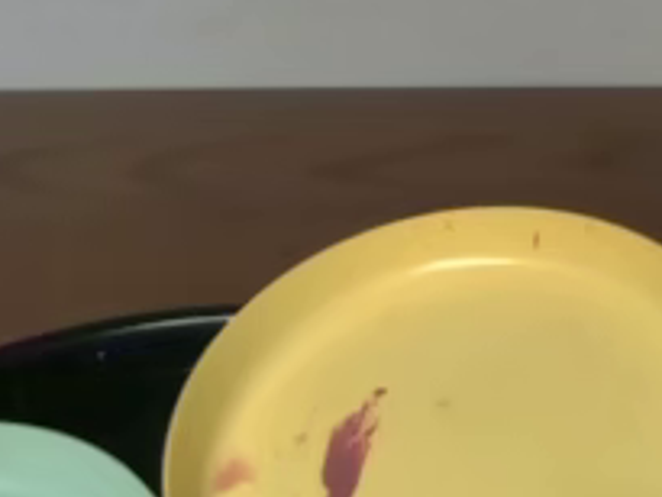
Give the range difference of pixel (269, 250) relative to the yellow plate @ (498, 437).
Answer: 14.6 cm
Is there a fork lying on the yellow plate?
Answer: No, there is no fork on the yellow plate.
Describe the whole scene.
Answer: A stained yellow plate sits at the lower right, overlapping a shiny black round item. Part of a pale green rounded object shows in the lower left corner. Behind them are a dark brown wood-like surface and a plain grey area along the top.
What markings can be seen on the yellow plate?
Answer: It has reddish-purple smears and a few small dark specks on it.
